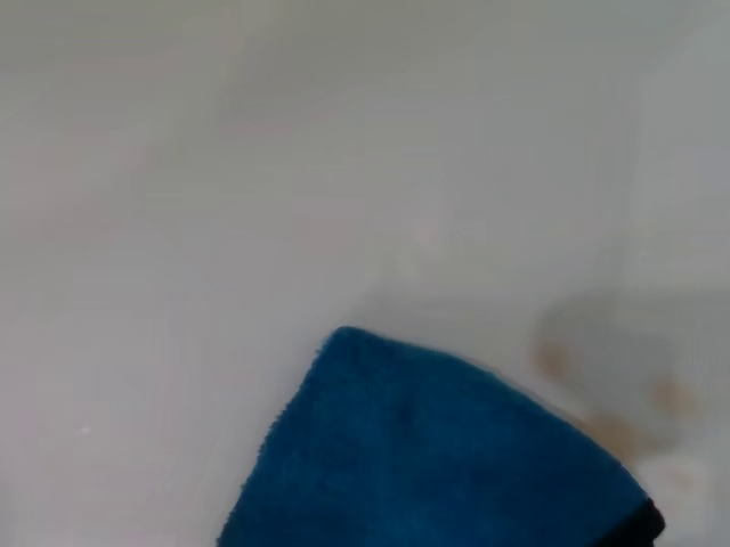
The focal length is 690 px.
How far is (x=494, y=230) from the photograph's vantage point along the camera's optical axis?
0.729 feet

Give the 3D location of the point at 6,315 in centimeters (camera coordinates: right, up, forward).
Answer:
(-11.7, -1.3, 22.2)

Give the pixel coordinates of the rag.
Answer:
[432,455]

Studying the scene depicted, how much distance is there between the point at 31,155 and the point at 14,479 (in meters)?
0.102

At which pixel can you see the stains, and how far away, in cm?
[615,431], 21.9 cm

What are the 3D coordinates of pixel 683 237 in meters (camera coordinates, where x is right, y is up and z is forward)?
(0.100, 0.012, 0.225)

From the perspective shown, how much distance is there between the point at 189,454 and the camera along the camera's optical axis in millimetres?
217

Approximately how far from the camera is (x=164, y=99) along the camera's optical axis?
223mm

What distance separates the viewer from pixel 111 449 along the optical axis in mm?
217

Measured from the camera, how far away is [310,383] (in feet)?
0.727

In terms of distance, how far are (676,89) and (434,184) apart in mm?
87

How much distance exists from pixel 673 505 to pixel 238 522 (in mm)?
135

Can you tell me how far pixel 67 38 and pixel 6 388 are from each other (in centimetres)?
11.2

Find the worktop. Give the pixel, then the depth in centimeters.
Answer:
(228, 171), 22.3 centimeters

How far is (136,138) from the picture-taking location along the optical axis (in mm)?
222

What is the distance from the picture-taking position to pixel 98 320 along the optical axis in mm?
221

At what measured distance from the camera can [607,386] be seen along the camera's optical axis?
220 millimetres
